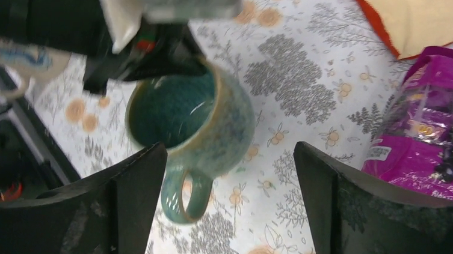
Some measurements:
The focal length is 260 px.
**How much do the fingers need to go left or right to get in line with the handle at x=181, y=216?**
1.5 inches to the left or so.

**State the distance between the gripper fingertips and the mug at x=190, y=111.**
The fingertips are 5.2 inches from the mug at x=190, y=111.

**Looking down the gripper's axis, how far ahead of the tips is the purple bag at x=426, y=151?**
1.0 inches ahead.

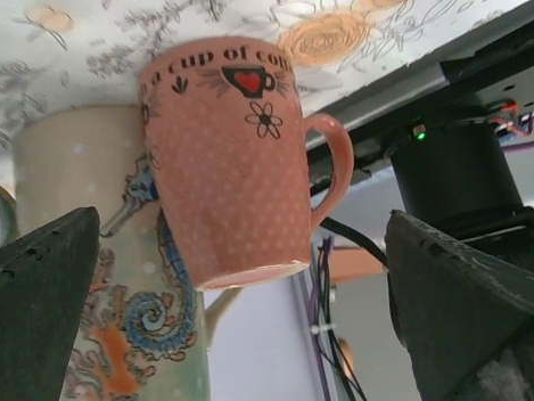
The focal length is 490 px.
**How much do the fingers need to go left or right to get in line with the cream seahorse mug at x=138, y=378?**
1.6 inches to the left or so.

